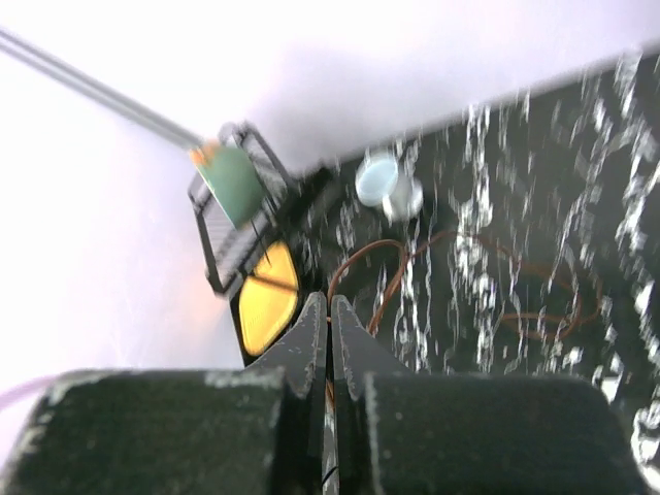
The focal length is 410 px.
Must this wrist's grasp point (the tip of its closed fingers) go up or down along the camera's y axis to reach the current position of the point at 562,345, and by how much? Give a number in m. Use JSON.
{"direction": "down", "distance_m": 0.096}

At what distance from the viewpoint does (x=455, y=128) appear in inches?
28.38

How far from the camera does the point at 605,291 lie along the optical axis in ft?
1.578

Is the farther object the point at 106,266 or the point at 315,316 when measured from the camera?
the point at 106,266

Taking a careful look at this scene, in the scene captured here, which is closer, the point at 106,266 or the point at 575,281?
the point at 575,281

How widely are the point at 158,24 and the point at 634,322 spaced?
0.763 m

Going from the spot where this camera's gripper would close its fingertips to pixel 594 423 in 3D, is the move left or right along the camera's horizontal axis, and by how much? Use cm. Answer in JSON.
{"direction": "right", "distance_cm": 2.2}

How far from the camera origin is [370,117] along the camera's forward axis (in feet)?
2.495

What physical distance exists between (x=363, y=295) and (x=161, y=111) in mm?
563

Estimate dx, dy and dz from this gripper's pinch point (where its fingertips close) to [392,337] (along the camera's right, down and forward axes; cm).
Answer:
(9.8, 12.2, 51.8)

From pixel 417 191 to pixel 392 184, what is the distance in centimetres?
8.8

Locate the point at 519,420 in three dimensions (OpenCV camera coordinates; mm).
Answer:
(15, 13, 32)

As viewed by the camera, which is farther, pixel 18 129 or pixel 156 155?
pixel 156 155

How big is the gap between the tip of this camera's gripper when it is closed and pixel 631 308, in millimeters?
464

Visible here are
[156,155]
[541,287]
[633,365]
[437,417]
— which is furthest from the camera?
[156,155]

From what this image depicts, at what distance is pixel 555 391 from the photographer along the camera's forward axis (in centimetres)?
3.3

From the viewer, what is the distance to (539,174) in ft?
1.920

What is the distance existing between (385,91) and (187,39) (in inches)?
13.04

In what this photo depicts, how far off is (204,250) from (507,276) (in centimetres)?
47.8

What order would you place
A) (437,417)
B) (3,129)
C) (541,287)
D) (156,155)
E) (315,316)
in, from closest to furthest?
(437,417), (315,316), (541,287), (3,129), (156,155)

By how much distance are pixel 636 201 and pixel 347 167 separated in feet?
1.783

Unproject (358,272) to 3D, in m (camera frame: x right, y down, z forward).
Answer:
(0.046, 0.039, 0.766)

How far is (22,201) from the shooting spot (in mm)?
682

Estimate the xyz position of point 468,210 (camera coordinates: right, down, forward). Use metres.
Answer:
(0.216, -0.066, 0.648)

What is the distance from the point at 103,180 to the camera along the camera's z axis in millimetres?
778

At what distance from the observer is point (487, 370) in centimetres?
54.6

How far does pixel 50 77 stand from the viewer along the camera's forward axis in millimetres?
727
